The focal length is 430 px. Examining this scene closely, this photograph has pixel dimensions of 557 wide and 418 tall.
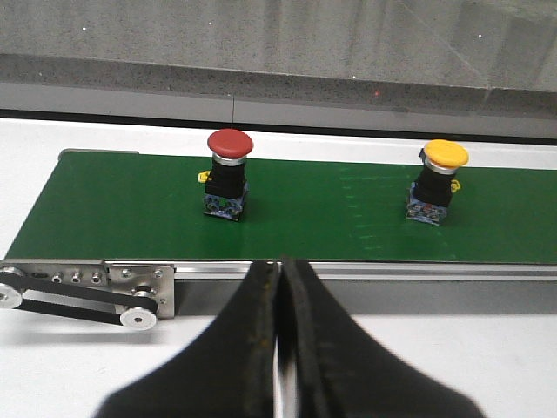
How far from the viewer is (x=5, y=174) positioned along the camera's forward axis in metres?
0.512

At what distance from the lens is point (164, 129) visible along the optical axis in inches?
24.71

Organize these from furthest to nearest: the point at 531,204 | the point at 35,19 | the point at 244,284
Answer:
the point at 35,19, the point at 531,204, the point at 244,284

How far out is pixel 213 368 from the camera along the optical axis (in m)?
0.065

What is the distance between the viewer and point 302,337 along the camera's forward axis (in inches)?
3.10

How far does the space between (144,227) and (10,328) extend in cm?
13.5

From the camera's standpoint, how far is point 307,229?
1.270 feet

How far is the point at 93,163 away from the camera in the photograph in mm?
432

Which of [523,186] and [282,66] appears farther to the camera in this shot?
[282,66]

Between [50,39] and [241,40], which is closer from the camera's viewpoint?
[50,39]

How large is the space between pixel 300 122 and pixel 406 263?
0.337m

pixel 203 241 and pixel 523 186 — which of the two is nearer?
pixel 203 241

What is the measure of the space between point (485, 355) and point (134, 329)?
11.93 inches

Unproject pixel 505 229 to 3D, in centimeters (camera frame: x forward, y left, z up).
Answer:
(41.1, -21.6, -3.8)

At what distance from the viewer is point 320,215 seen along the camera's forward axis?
1.325 ft

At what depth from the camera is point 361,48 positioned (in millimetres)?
708

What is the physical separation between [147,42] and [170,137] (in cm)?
14.9

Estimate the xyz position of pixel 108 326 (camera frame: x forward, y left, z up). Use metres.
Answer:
(0.367, 0.146, -0.117)

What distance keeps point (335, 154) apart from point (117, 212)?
0.336 m

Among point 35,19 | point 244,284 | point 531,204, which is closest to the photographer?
point 244,284

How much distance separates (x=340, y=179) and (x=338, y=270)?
0.120 metres

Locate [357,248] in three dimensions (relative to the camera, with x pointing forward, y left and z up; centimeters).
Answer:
(37.4, -6.8, -5.2)

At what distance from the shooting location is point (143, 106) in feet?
2.040
